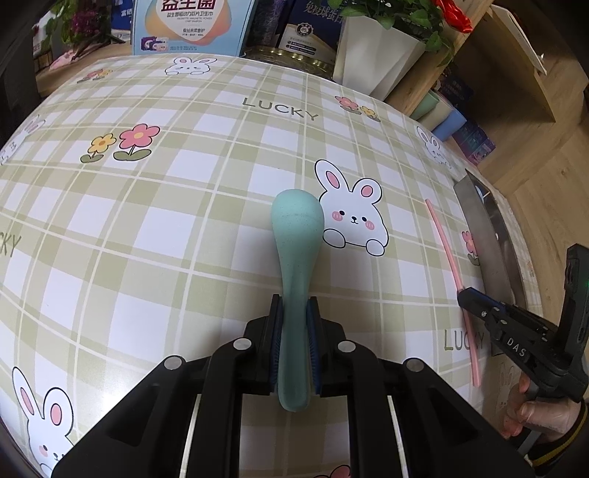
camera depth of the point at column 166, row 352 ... 10 cm.
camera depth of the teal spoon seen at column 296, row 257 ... 13 cm.
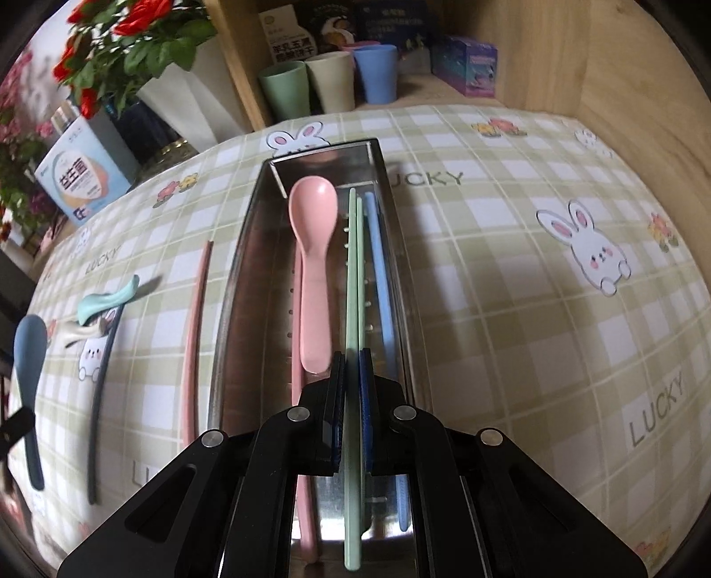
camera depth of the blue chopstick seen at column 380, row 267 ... 17 cm.
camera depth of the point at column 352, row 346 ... 13 cm.
